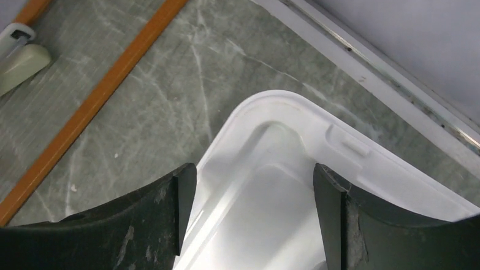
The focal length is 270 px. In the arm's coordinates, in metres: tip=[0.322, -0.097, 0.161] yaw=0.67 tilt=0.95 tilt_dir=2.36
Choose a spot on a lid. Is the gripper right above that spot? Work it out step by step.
Lid: pixel (253, 246)
Where the gripper would land: (261, 169)
Error right in the picture ≈ -0.008 m
Error up in the picture ≈ -0.051 m
Picture right, in the arm's axes = (cos(yaw), sin(yaw)) = (cos(0.67), sin(0.67)) = (0.784, 0.621)
Picture up, in the arm's axes = (-sin(yaw), cos(yaw)) = (-0.621, 0.784)
Move = error right * picture right + error up * picture up = -0.008 * (0.784, 0.621) + (-0.051) * (-0.621, 0.784) = (0.025, -0.045) m
New position = tip + move = (0.322, -0.097) + (0.025, -0.045) = (0.347, -0.142) m
Distance to move = sqrt(0.025^2 + (-0.045)^2) = 0.051 m
Lined up (within 0.02 m)? 0.051 >= 0.02, so no
